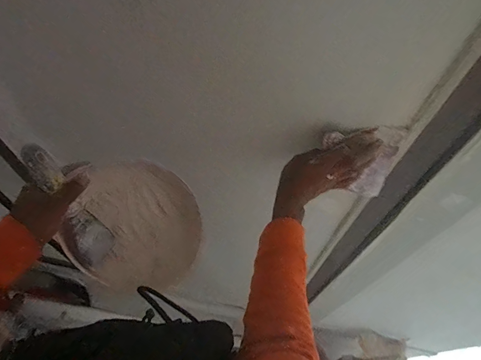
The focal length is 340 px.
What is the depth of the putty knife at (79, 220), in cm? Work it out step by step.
Edge pixels: (22, 147), (104, 262)
True span across the view ≈ 19.2 cm
Span in pixels = √((104 - 22)² + (262 - 147)²) = 141 px
Distance from the camera = focal length · true span / span in pixels = 340 · 19.2 / 141 = 46.3 cm
